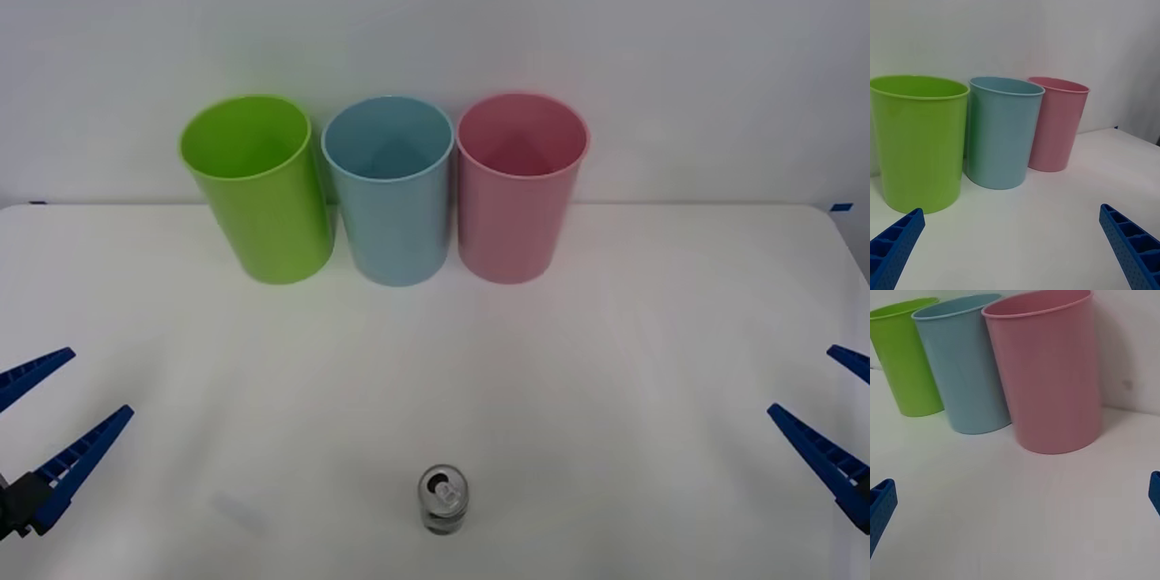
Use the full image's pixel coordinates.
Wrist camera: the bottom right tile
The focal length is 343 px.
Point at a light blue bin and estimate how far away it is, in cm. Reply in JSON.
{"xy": [965, 362], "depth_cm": 55.8}
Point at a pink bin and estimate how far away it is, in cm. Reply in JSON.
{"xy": [1049, 367], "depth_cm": 45.9}
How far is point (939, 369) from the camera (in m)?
0.58
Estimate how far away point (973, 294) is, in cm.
66.7
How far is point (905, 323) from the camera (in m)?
0.65
